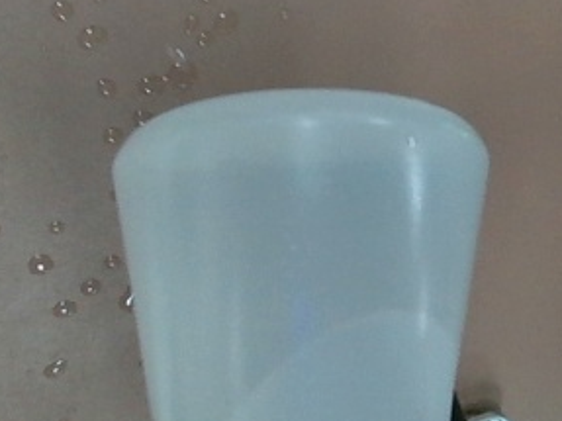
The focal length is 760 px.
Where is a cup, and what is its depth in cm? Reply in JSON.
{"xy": [302, 224], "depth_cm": 11.2}
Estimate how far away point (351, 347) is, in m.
0.114
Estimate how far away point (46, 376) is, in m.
0.398
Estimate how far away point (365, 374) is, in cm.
11.5
